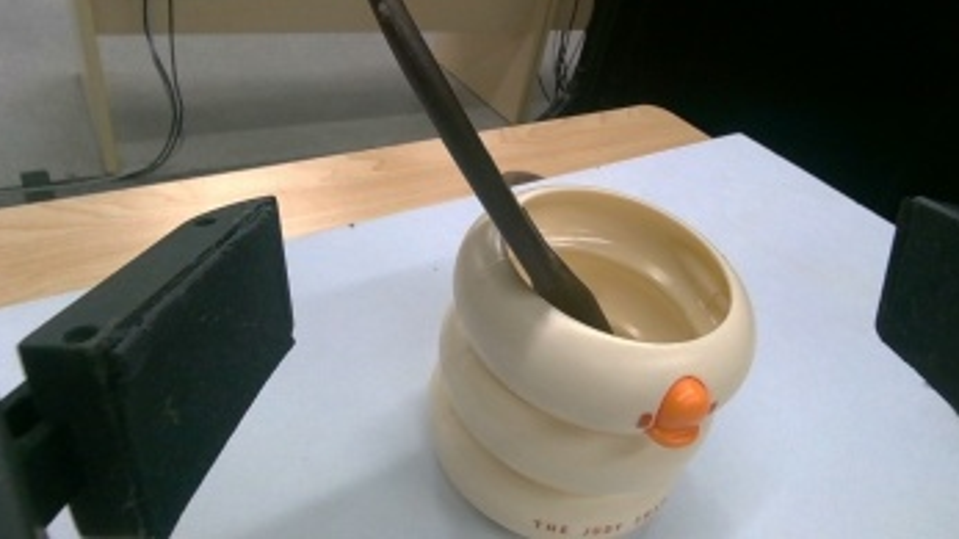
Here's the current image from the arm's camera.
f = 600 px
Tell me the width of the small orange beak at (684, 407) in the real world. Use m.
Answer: 0.020 m
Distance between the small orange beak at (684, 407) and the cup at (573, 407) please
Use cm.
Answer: 3.0 cm
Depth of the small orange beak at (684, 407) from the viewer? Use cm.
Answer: 16.3 cm
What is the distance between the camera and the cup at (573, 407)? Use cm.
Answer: 16.9 cm
